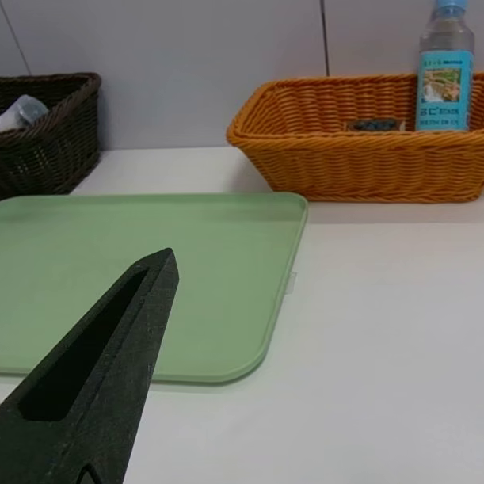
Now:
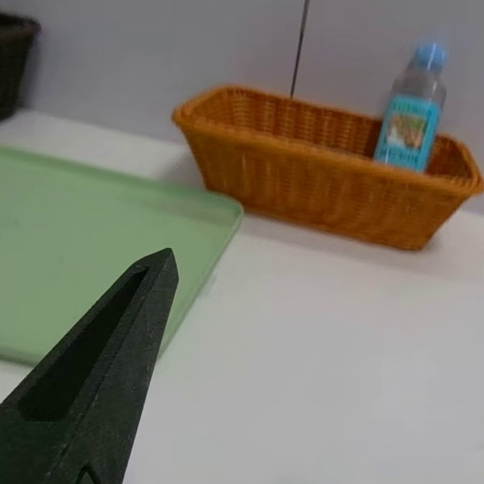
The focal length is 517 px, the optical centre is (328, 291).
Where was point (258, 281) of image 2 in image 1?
[332, 267]
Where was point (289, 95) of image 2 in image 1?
[325, 74]
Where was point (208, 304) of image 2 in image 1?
[294, 300]
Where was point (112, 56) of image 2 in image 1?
[163, 84]
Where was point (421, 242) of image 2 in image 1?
[476, 192]
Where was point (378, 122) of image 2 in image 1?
[414, 79]
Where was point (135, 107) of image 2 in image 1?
[194, 123]
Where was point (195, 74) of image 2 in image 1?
[237, 80]
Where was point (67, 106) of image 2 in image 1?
[139, 137]
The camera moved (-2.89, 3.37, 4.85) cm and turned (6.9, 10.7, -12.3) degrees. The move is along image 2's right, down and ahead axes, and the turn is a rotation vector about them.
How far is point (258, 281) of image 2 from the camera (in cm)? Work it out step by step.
In image 1: (332, 267)
Lens distortion: small
Without the rotation = (332, 267) rotated by (-6.9, -10.7, 12.3) degrees = (233, 320)
Disparity in y = 320 − 281 = 39 px
Pixels from centre = 320 − 291 = 29 px
Depth = (focal length × move down − pixels from centre × move ahead) / disparity = (517 × 3.37 − 29 × 4.85) / 39 = (1742.29 − 140.65) / 39 = 1601.64 / 39 = 41.1 cm
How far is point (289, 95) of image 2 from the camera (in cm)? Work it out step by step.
In image 1: (325, 74)
Lens distortion: small
Without the rotation = (325, 74) rotated by (-6.9, -10.7, 12.3) degrees = (269, 136)
Disparity in y = 136 − 95 = 41 px
Pixels from centre = 136 − 291 = -155 px
Depth = (focal length × move down − pixels from centre × move ahead) / disparity = (517 × 3.37 − (-155) × 4.85) / 41 = (1742.29 − (-751.75)) / 41 = 2494.04 / 41 = 60.8 cm
